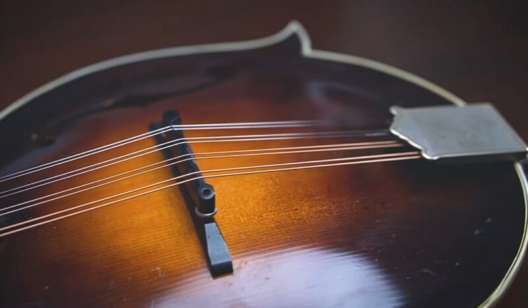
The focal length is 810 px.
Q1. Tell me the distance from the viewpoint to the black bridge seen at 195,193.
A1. roughly 44.8cm

